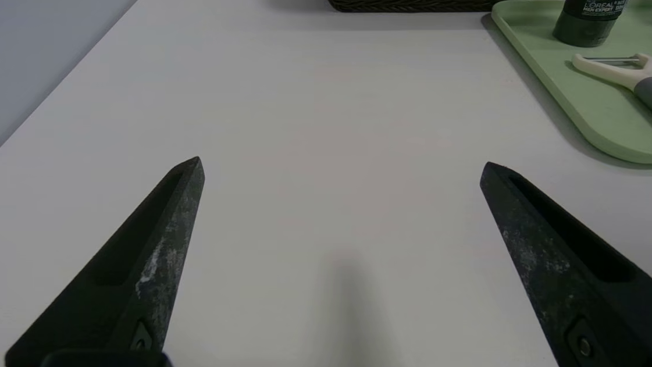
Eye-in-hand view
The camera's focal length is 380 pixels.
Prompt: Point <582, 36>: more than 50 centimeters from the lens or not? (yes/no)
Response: No

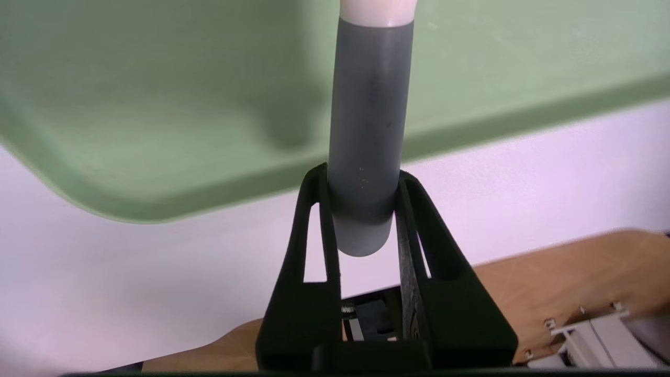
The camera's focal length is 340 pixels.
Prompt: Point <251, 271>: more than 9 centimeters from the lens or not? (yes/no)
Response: Yes

